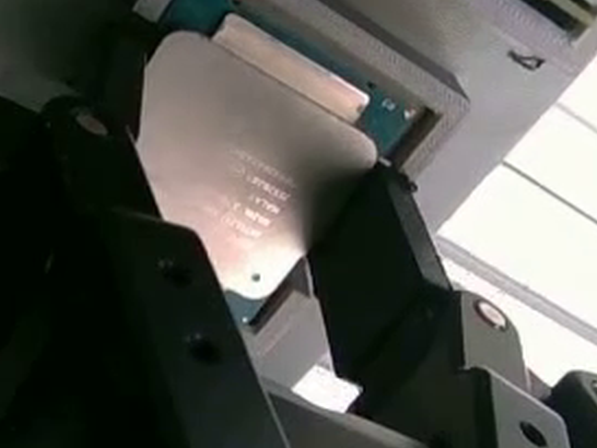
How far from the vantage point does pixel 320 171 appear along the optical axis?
149mm

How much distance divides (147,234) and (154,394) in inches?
0.89

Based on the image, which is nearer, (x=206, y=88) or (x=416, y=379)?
(x=416, y=379)

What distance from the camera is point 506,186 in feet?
0.60

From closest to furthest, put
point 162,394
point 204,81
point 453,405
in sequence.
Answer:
point 162,394 → point 453,405 → point 204,81

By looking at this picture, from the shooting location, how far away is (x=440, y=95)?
0.495ft

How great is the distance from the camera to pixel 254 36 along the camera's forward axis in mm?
140

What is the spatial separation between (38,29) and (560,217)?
11.3cm

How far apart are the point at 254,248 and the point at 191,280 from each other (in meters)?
0.06

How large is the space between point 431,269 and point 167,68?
5.2 centimetres

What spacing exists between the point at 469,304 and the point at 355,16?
5.6 cm

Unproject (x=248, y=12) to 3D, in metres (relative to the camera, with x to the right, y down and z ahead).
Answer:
(-0.008, -0.035, 0.140)

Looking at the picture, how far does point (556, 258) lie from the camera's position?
19.4 centimetres

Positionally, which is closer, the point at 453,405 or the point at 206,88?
the point at 453,405

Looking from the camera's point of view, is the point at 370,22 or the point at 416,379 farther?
the point at 370,22

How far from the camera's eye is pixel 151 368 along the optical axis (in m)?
0.07

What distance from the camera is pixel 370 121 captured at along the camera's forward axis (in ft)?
0.50

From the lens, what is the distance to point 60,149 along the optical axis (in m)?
0.10

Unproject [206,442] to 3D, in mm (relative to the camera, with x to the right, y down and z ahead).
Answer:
(-7, 17, 69)

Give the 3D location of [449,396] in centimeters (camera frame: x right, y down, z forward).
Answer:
(1.7, 2.0, 10.4)

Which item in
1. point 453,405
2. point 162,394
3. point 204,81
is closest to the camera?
point 162,394

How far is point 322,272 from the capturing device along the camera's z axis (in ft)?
0.49

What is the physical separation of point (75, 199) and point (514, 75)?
97mm
